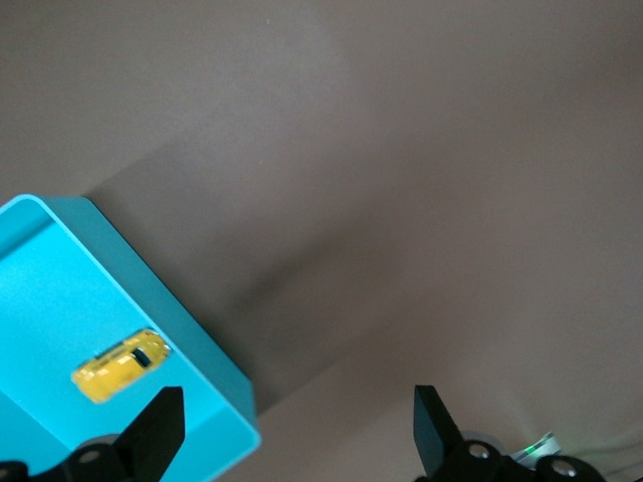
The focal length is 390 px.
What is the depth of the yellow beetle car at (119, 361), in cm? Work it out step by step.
True span: about 4.8 cm
Endpoints: (110, 347), (132, 382)
Span in the image = sqrt((132 - 110)^2 + (382 - 347)^2) = 41 px
Depth = focal length * true span / span in the image = 390 * 4.8 / 41 = 45.7 cm
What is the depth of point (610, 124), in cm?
49.0
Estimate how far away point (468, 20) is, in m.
0.433
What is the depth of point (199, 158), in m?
0.422
